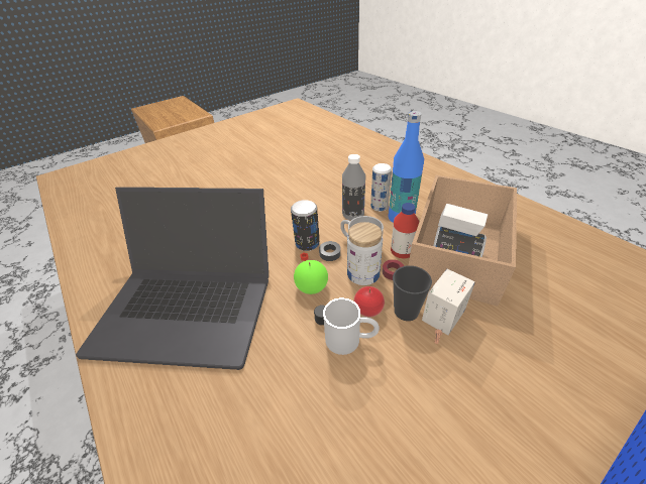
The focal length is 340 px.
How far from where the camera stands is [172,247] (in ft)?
2.690

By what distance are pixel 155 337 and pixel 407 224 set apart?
59.9cm

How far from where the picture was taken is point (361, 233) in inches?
28.92

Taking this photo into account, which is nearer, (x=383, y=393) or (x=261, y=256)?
(x=383, y=393)

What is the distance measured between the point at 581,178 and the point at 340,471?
2590 mm

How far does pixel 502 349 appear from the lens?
0.662m

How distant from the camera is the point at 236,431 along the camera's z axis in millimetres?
574

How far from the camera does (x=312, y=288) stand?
749mm

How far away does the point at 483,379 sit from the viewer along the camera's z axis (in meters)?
0.619

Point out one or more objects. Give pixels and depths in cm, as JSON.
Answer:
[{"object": "can", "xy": [305, 225], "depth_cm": 83.9}, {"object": "laptop", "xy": [187, 278], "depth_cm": 82.9}, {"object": "cup", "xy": [411, 283], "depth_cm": 72.5}]

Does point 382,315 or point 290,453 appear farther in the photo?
point 382,315

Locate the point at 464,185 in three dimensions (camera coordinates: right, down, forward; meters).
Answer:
(0.376, -0.151, 0.905)

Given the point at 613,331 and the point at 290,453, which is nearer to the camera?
the point at 290,453

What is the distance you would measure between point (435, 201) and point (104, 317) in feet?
2.875

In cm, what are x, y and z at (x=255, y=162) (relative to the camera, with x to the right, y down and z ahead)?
(-25.2, -29.7, 128.1)

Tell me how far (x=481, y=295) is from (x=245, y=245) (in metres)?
0.538

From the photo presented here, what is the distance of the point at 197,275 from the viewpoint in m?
0.835

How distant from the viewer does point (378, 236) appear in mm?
724
